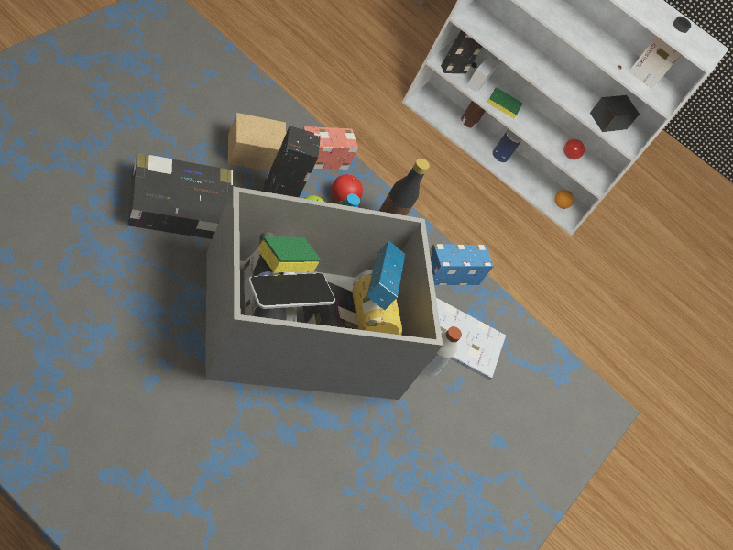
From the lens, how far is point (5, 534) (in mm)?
2386

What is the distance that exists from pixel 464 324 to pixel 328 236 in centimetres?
37.8

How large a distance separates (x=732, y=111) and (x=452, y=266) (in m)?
2.309

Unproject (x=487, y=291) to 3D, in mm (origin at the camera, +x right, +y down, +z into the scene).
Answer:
(278, 37, 2322)

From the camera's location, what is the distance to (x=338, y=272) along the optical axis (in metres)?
2.181

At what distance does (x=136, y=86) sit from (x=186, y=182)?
330 mm

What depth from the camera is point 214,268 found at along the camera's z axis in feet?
6.551

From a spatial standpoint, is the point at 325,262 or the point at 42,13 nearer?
the point at 325,262

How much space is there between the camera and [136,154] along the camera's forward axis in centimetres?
211.0

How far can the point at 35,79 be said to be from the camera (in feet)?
7.224

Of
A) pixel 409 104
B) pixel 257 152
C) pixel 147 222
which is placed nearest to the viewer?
pixel 147 222

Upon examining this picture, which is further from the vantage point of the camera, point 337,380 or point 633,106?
point 633,106

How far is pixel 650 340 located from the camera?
3516 mm

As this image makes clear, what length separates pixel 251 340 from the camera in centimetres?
182.9

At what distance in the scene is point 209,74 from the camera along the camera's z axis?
239.9cm

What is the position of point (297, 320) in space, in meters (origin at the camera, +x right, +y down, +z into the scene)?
(-0.142, 0.093, 2.082)

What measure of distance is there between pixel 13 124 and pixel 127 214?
31.0 centimetres

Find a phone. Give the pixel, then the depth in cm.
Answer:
[290,291], 191.3 cm
